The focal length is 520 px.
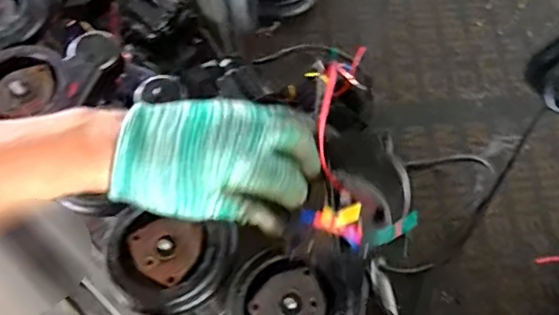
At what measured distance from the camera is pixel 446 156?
0.731 metres

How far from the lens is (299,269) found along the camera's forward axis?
504 millimetres

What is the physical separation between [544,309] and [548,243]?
0.088m

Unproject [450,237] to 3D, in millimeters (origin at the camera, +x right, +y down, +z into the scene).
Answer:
(224, 104, 666)

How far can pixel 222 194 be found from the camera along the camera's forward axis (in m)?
0.376

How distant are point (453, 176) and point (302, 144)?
39.8cm

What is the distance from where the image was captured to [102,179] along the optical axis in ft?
1.235

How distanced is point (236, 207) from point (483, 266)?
413mm

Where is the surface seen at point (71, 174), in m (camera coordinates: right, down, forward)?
(-0.138, 0.011, 0.372)

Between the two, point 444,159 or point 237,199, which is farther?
point 444,159

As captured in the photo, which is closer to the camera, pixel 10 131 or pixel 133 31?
pixel 10 131

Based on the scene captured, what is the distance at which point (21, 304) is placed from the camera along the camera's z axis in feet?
5.109

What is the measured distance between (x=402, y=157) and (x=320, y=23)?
10.69 inches

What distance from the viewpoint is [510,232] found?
675 millimetres

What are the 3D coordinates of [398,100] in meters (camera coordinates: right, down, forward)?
(0.181, -0.087, 0.779)

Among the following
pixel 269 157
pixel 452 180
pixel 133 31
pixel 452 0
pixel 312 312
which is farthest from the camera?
pixel 452 0

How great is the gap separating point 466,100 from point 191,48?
42.9cm

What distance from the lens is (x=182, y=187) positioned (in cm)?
35.9

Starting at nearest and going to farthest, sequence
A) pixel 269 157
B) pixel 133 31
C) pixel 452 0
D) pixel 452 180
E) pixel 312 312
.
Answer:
pixel 269 157 → pixel 312 312 → pixel 452 180 → pixel 133 31 → pixel 452 0

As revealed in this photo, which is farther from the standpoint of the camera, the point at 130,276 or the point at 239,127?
the point at 130,276

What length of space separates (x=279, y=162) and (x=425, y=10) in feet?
1.952

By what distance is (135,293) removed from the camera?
0.506 meters

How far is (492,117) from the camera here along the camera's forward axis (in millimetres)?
755
